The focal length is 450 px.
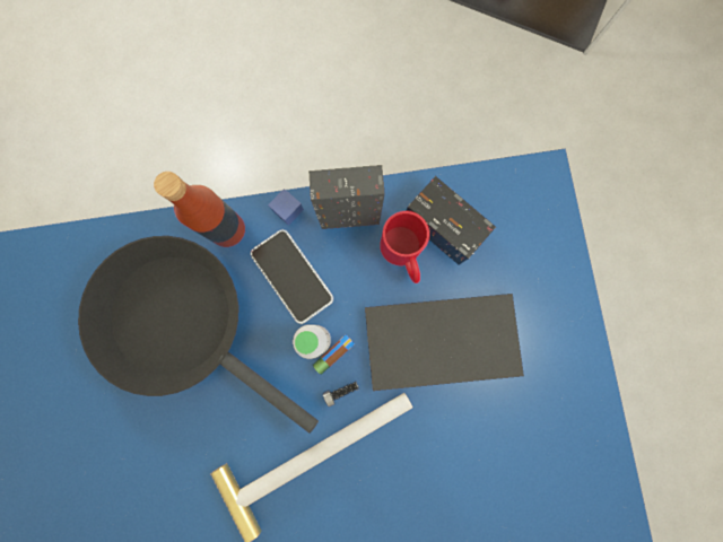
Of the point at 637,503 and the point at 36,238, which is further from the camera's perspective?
the point at 36,238

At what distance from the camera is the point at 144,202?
1396 millimetres

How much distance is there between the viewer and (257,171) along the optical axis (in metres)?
1.41

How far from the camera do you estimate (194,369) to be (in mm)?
698

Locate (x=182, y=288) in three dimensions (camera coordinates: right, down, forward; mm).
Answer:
(-286, 28, 720)

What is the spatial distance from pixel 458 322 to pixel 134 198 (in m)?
1.15

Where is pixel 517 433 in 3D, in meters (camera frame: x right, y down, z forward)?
(0.242, 0.251, 0.697)

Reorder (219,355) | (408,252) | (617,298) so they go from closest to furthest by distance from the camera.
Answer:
(219,355)
(408,252)
(617,298)

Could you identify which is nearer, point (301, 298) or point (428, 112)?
point (301, 298)

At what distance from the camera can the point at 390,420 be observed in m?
0.68

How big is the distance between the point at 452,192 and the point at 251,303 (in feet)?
1.18

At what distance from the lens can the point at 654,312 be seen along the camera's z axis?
1.36 meters

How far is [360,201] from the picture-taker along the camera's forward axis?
59.6 cm

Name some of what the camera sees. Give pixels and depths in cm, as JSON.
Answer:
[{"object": "mug", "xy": [404, 241], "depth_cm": 73.1}, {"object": "hammer", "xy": [296, 466], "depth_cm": 66.5}, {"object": "battery", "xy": [333, 355], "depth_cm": 69.1}, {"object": "bottle", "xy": [201, 210], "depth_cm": 57.3}]

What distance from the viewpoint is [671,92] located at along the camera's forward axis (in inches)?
57.10

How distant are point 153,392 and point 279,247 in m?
0.28

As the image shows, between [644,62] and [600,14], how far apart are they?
21.3cm

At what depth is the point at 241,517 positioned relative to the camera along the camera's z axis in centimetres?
65.5
